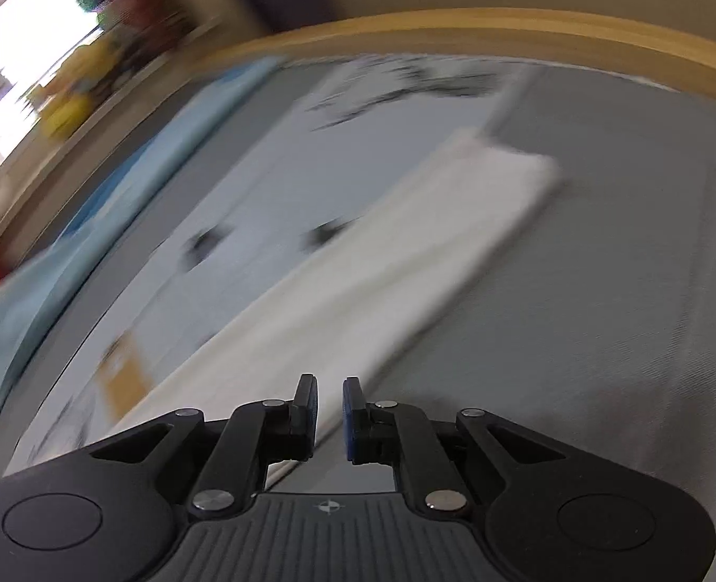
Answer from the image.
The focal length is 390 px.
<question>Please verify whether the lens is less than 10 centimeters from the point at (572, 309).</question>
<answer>No</answer>
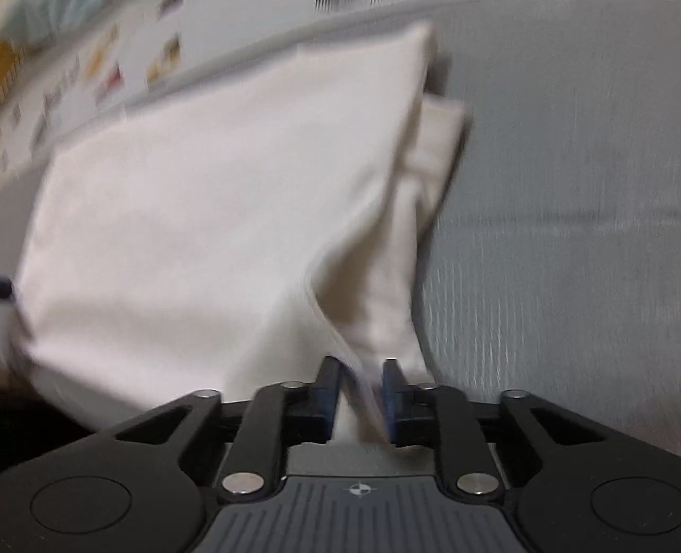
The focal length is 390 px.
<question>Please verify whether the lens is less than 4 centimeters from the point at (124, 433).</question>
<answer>No</answer>
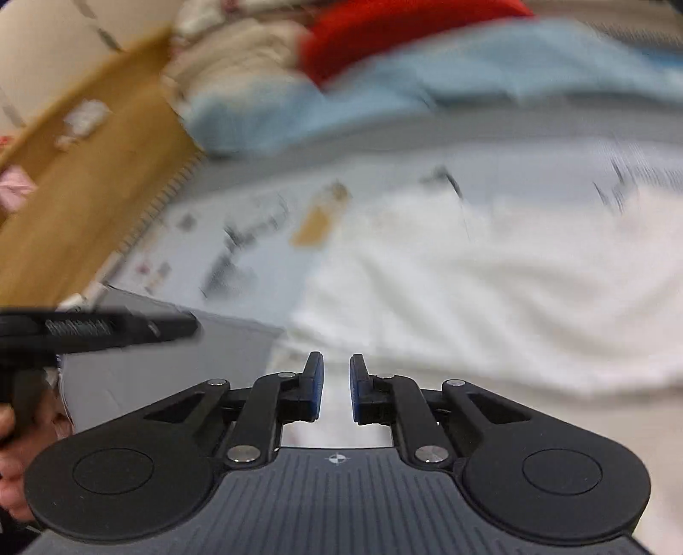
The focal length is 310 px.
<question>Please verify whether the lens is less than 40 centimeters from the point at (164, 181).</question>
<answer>No</answer>
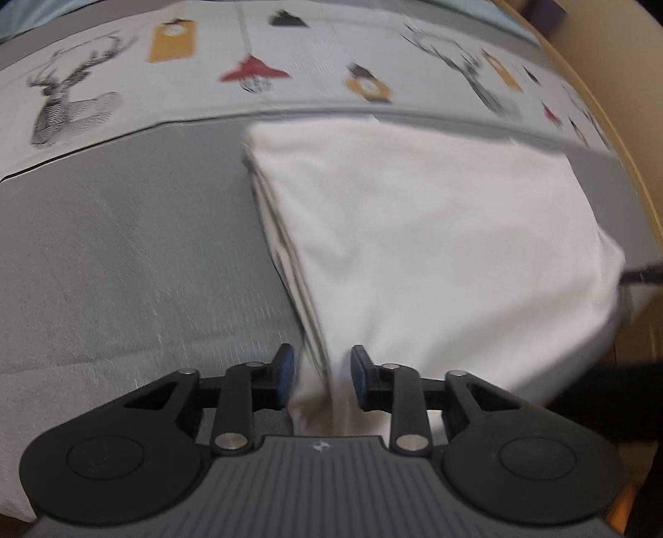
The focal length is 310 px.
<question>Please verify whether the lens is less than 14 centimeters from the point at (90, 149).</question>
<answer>No</answer>
